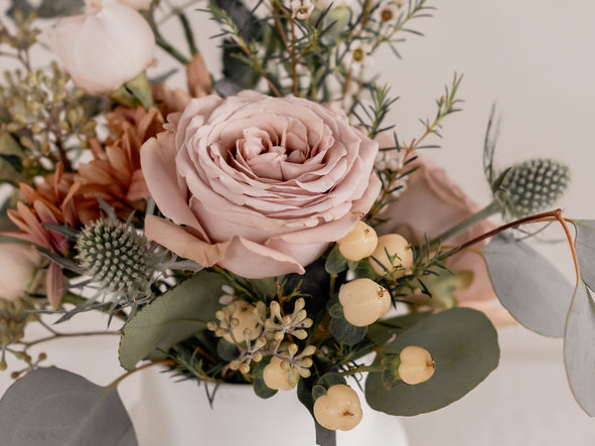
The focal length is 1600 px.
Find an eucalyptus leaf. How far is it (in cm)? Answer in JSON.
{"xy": [64, 444], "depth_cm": 42.8}
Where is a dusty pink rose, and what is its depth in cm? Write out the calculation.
Pixel: (257, 181)
Edge pixels: (151, 191), (373, 169)
Span in the image = √((373 - 151)² + (191 - 169)²) = 223 px
Real span ≈ 5.5 cm
Depth = focal length × real span / span in the image = 1600 × 5.5 / 223 = 39.5 cm
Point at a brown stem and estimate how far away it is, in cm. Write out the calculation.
Pixel: (508, 229)
Edge pixels: (438, 255), (565, 224)
Span in the image = √((565 - 438)² + (255 - 224)²) = 131 px
Real span ≈ 3.4 cm
Depth = focal length × real span / span in the image = 1600 × 3.4 / 131 = 41.5 cm
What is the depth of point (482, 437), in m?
0.618
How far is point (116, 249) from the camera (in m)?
0.413
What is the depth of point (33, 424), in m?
0.427
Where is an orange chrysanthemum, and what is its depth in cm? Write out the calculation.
Pixel: (113, 167)
Edge pixels: (81, 226), (148, 107)
Span in the image = √((148 - 81)² + (226 - 107)²) = 137 px
Real span ≈ 3.7 cm
Depth = focal length × real span / span in the image = 1600 × 3.7 / 137 = 43.2 cm
